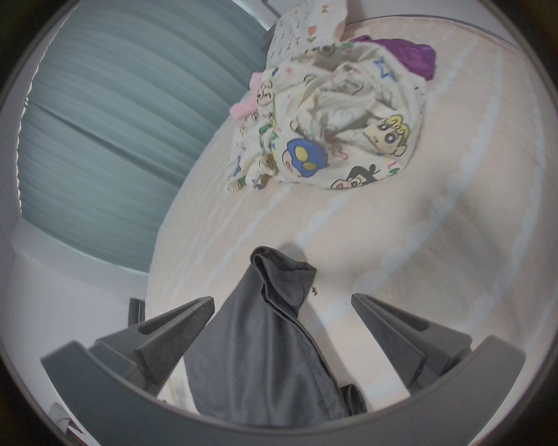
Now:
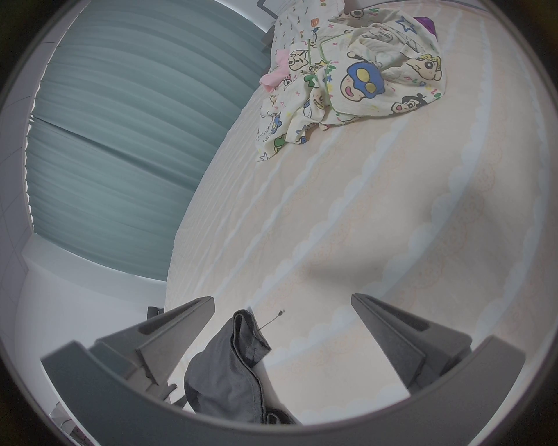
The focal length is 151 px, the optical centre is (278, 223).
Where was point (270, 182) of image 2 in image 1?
[231, 220]
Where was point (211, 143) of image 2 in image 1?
[199, 140]
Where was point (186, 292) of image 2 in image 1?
[164, 294]
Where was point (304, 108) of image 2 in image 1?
[260, 159]
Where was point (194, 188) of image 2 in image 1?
[180, 183]
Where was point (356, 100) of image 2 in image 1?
[296, 175]
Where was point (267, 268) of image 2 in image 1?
[219, 299]
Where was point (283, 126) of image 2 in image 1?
[243, 170]
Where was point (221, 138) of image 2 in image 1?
[210, 136]
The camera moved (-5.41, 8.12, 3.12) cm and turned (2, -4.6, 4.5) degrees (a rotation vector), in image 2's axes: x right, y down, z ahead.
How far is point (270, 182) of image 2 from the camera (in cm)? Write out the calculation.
Same point in image 1: (231, 220)
Lens distortion: small
Without the rotation = (231, 220) rotated by (-2, 4.6, -4.5) degrees = (244, 228)
Shift in y = 228 - 182 = 46 px
Pixels from centre = 228 - 223 = 5 px
Depth = (focal length * move down - pixels from centre * move ahead) / shift = (151 * 8.12 - 5 * 3.12) / 46 = (1226.12 - 15.6) / 46 = 1210.52 / 46 = 26.3 cm
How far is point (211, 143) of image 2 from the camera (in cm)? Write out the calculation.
Same point in image 1: (199, 140)
Lens distortion: too large to triangulate
Depth: about 121.2 cm
